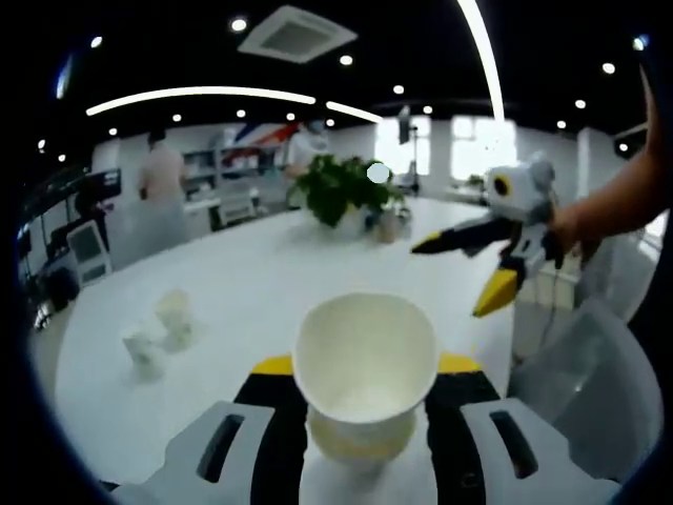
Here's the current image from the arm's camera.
(1) How far into the scene is the spot at pixel <325, 202>, counting from the camera?
Solution: Around 0.70 m.
(2) Which object lies further away from the lens, the spot at pixel <371, 162> or the spot at pixel <485, 125>?
Solution: The spot at pixel <485, 125>.
(3) From where this photo was taken, how far away is the spot at pixel <461, 169>?
Solution: Around 4.86 m.
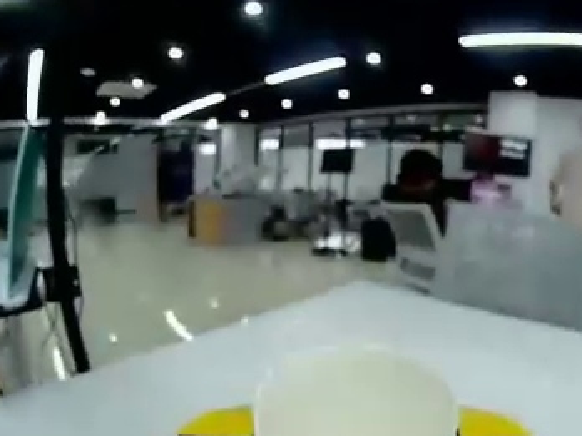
(4) How far into the scene is the spot at pixel <203, 314>, counting from the camera?
Solution: Around 2.87 m.
(5) Which object lies further away from the lens, the spot at pixel <557, 308> or the spot at pixel <208, 281>?
Solution: The spot at pixel <208, 281>.
(6) From where this photo was taken, how far away is the spot at pixel <186, 42>?
Solution: Around 3.87 m.
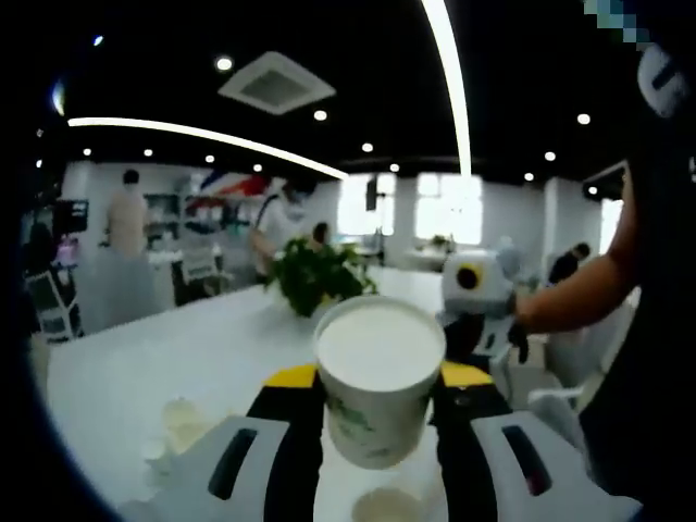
(7) How far into the scene is the spot at pixel <460, 266>, counting from the camera?
Solution: Around 0.22 m.
(8) Which object lies further away from the lens, the spot at pixel <353, 369> or the spot at pixel <276, 185>?
Solution: The spot at pixel <276, 185>.
(9) From where this photo was taken, how far away is the spot at pixel <465, 311>?
Solution: Around 0.23 m.
